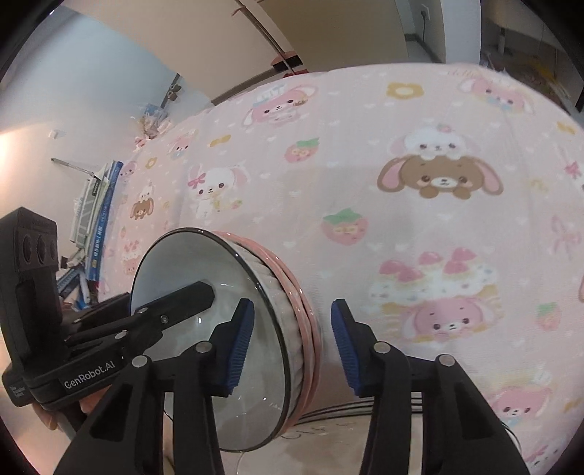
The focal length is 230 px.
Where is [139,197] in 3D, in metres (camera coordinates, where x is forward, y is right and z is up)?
(0.331, -0.276, 0.089)

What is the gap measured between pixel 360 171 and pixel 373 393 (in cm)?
14.6

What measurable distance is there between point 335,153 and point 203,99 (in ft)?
7.42

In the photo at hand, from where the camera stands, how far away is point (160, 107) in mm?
2062

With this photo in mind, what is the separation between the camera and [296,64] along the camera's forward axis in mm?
1018

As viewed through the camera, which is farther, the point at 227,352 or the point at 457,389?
the point at 227,352

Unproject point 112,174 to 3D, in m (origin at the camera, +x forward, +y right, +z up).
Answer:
(0.388, -0.429, 0.173)

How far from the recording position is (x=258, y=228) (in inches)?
7.47

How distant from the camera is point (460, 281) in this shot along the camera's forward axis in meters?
0.11

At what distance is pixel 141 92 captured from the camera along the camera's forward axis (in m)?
1.85

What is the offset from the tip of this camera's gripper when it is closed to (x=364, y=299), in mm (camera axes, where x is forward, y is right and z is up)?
(11, 47, 1)

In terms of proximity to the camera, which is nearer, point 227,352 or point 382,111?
point 227,352

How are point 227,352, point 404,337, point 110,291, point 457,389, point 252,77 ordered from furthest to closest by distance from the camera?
point 252,77 > point 110,291 > point 404,337 > point 227,352 > point 457,389

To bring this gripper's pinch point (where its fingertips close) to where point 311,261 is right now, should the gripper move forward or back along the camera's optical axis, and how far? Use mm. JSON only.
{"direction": "forward", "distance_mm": 34}

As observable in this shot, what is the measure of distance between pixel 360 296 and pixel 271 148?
0.16 meters

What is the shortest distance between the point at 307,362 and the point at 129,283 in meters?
0.35

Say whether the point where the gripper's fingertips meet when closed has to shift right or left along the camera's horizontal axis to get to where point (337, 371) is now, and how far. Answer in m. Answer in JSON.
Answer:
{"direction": "right", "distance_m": 0.031}

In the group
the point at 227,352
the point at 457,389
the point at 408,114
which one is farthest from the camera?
the point at 408,114

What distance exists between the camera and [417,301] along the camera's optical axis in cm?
12.4

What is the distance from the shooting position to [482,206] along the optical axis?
0.11 metres

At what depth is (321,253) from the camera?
161 mm

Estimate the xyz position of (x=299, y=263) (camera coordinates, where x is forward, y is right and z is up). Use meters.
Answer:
(0.167, 0.006, -0.012)

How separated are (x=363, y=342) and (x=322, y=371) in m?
0.08

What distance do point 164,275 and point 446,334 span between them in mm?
183

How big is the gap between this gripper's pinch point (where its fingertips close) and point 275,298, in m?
0.06

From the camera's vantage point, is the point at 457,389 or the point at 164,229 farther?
the point at 164,229

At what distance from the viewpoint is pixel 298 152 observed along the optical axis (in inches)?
7.34
